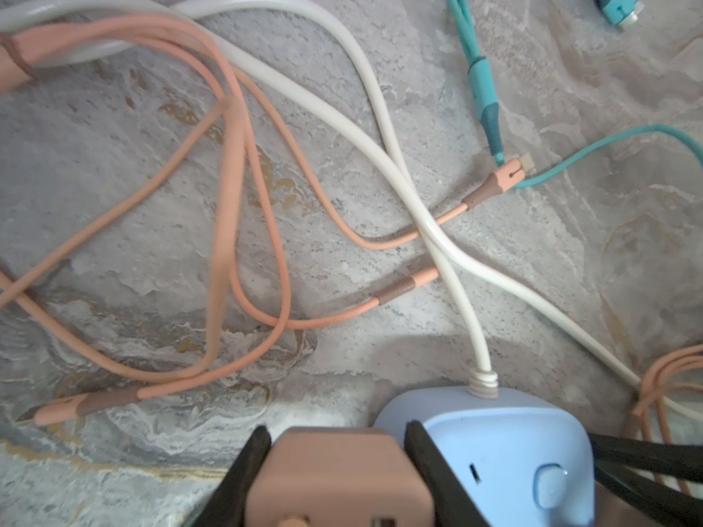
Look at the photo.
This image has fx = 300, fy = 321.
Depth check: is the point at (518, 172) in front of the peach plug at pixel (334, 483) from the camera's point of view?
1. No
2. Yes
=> 1. No
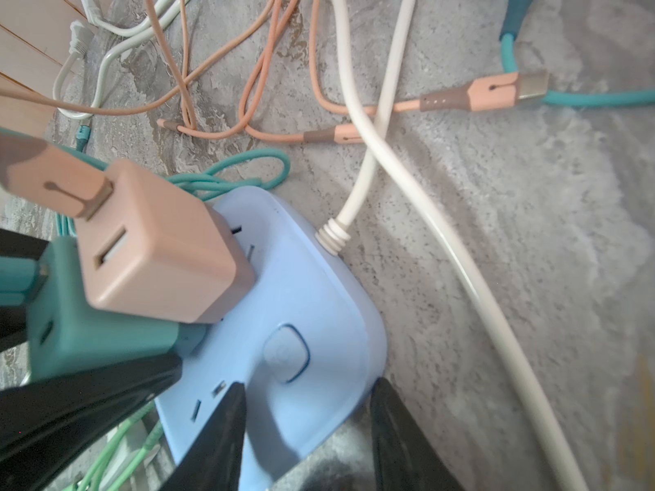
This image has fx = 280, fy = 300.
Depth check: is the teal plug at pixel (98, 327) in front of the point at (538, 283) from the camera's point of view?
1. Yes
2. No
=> 1. Yes
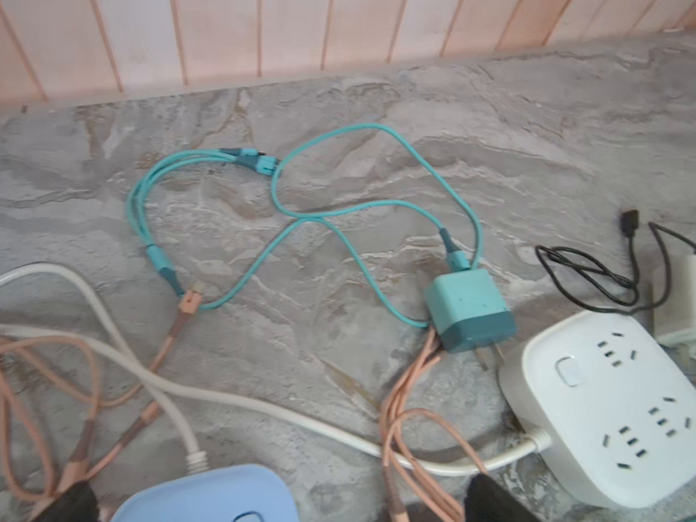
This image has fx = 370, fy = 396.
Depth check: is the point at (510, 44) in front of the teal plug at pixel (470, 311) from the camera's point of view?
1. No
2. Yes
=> 1. No
